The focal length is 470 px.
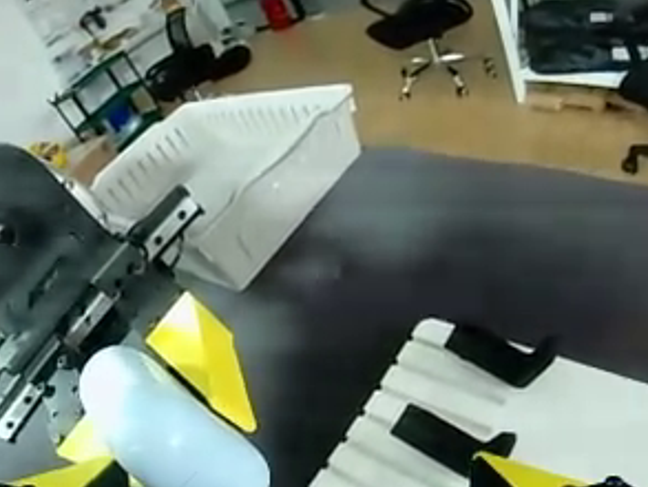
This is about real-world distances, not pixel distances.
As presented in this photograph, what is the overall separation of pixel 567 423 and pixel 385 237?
0.222 meters

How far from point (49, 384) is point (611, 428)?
270 millimetres

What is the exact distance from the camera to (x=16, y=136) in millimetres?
3449

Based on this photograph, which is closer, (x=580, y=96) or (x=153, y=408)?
(x=153, y=408)

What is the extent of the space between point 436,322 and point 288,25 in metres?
4.773

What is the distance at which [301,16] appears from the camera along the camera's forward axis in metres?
4.402

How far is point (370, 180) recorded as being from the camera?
47.2 cm

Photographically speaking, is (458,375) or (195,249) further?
(195,249)

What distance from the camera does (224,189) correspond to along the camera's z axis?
0.599 metres

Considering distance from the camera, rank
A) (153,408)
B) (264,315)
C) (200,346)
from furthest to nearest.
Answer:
(264,315) → (200,346) → (153,408)

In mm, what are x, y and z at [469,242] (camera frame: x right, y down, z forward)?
(114, -2, 355)

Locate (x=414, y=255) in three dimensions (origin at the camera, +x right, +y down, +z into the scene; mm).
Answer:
(72, 9, 368)

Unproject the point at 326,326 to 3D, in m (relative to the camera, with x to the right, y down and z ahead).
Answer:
(0.002, 0.062, 0.350)

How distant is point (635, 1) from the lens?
1.245m

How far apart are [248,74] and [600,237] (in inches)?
146.96

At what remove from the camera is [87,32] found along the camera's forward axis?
3709 mm

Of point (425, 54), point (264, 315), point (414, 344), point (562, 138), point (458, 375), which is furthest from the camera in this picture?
point (425, 54)

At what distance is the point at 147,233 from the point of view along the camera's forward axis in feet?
0.607

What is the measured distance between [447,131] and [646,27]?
3.172 ft

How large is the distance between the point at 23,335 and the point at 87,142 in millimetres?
3654

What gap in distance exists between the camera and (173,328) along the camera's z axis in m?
0.135

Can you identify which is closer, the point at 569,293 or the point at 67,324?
the point at 67,324

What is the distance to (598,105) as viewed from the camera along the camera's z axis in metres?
1.623
